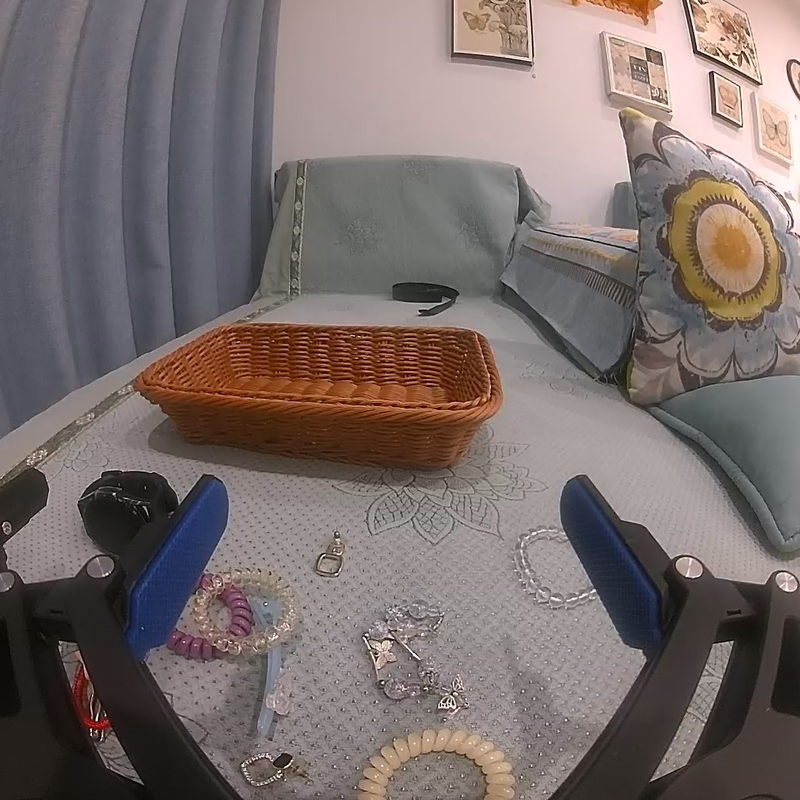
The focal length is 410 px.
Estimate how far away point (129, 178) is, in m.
0.627
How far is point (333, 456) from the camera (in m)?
0.296
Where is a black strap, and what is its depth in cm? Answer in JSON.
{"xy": [416, 291], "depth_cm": 108.3}
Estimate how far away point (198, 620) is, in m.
0.153
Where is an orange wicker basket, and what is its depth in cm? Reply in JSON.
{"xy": [424, 419], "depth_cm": 24.5}
